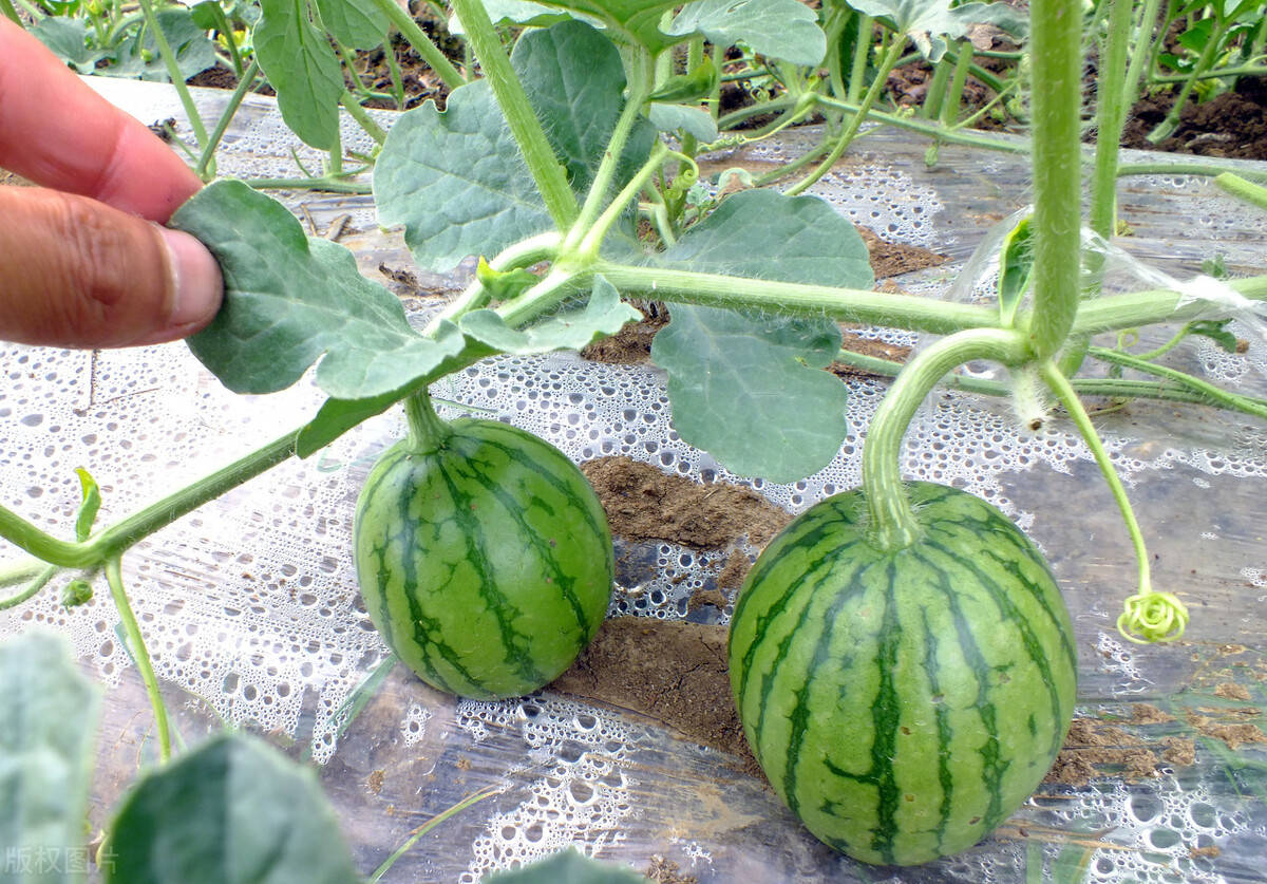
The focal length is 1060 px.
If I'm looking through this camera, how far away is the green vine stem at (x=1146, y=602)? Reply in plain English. In camera coordinates, the green vine stem at (x=1146, y=602) has a depth of 20.7 cm.
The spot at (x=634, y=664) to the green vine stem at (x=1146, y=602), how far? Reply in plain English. The spot at (x=634, y=664) and the green vine stem at (x=1146, y=602) are 14.3 cm apart.
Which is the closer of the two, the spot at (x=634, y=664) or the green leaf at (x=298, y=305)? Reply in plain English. Out of the spot at (x=634, y=664) and the green leaf at (x=298, y=305), closest to the camera is the green leaf at (x=298, y=305).
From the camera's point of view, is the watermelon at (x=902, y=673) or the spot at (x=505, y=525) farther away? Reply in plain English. Between the spot at (x=505, y=525) and the watermelon at (x=902, y=673), the object deeper in the scene is the spot at (x=505, y=525).
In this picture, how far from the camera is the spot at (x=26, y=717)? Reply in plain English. The spot at (x=26, y=717) is at a depth of 10.0 cm.
